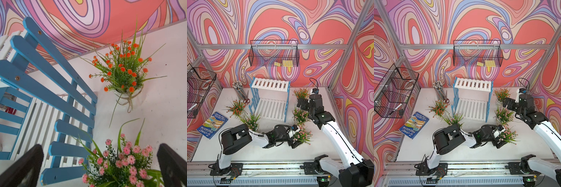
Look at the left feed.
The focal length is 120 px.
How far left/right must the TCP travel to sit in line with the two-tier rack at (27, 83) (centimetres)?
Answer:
Lining my fingers up with the two-tier rack at (27, 83) takes a sideways move of 11 cm to the left.
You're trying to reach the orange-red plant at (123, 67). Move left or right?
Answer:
Relative to the end effector, the orange-red plant at (123, 67) falls on the right.
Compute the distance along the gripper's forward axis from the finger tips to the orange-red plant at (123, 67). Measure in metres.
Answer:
The axial distance from the jaws to the orange-red plant at (123, 67) is 0.17 m.
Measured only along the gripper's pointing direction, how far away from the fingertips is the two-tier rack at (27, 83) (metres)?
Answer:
Counting only the direction the gripper points, the two-tier rack at (27, 83) is ahead of the jaw tips by 0.09 m.
